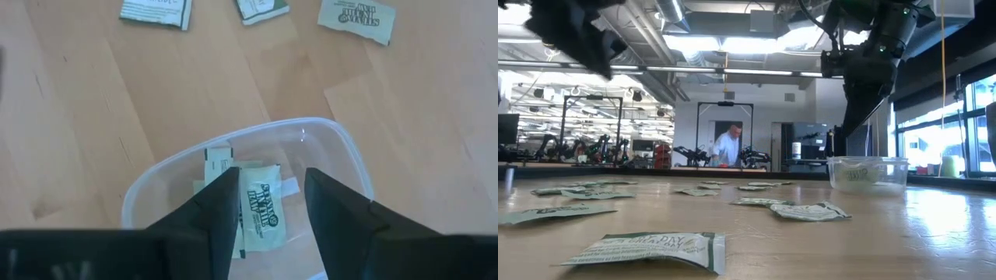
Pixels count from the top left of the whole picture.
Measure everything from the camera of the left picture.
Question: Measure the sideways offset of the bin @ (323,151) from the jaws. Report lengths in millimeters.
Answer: right: 48

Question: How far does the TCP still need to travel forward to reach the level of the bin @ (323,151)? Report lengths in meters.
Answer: 0.087

